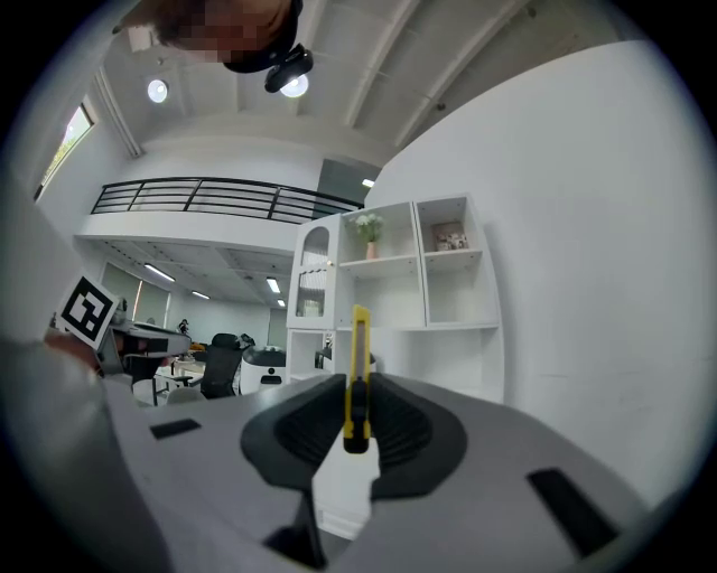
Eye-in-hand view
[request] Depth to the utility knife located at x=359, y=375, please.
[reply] 105 mm
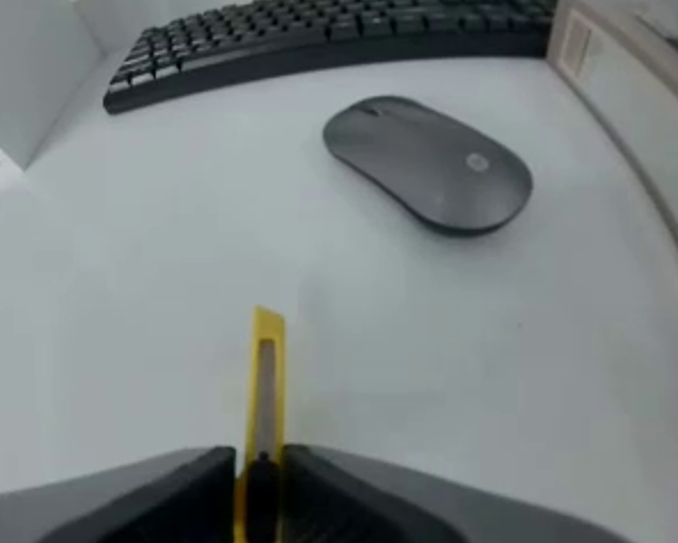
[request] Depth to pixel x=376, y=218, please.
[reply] 162 mm
